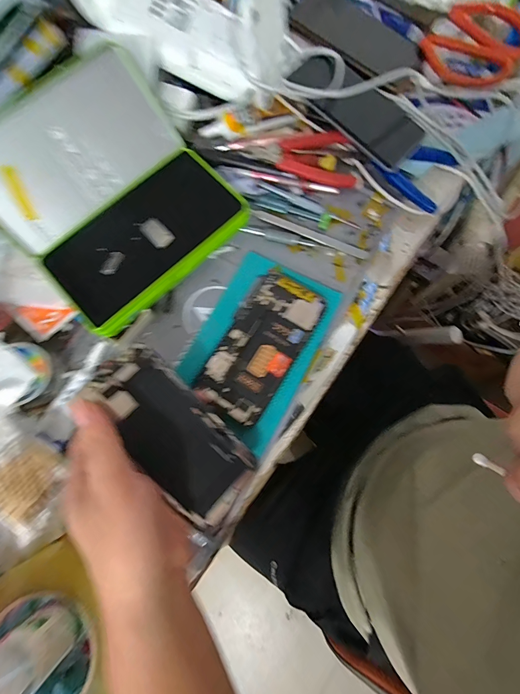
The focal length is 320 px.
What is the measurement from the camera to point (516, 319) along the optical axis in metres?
0.799

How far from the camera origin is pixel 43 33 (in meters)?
0.287

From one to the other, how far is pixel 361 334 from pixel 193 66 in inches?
12.94

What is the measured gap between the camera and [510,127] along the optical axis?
384mm

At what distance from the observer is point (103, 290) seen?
0.362m

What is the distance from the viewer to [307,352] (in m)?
0.309

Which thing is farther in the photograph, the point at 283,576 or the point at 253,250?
the point at 283,576

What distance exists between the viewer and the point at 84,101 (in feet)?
0.965

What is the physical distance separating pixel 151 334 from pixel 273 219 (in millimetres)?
178

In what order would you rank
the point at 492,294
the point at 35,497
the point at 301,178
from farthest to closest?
the point at 492,294, the point at 301,178, the point at 35,497

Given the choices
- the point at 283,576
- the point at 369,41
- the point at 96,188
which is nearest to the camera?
the point at 96,188

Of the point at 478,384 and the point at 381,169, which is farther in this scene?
the point at 478,384

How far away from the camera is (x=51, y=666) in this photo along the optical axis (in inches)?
7.89

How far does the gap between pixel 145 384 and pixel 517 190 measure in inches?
23.40

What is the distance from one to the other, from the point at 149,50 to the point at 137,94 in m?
0.058

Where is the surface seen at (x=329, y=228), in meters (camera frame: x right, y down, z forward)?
(0.075, -0.127, 0.339)

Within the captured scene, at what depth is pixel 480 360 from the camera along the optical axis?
0.835 meters

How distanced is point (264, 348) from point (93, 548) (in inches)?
7.64

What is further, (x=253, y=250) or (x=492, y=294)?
(x=492, y=294)

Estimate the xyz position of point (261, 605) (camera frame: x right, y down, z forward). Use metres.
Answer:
(0.003, 0.780, 0.954)

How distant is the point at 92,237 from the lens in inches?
13.34

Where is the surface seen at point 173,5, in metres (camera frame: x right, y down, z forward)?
(-0.088, -0.346, 0.320)

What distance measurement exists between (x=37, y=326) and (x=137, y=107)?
23.3 centimetres
